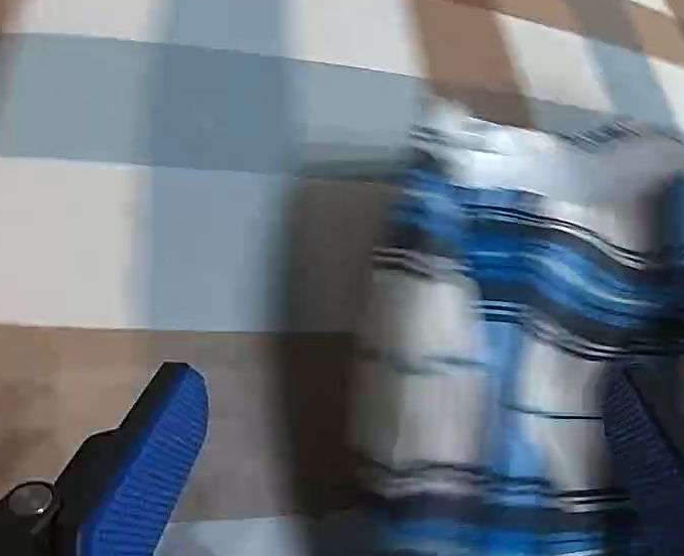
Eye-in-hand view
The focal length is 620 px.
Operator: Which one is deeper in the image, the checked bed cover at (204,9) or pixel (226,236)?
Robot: The checked bed cover at (204,9).
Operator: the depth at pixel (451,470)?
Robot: 17.1 centimeters.
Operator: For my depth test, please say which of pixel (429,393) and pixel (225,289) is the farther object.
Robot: Pixel (225,289).
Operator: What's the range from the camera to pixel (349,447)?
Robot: 20.5 centimeters.
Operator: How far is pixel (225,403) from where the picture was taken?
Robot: 19.8 centimeters.
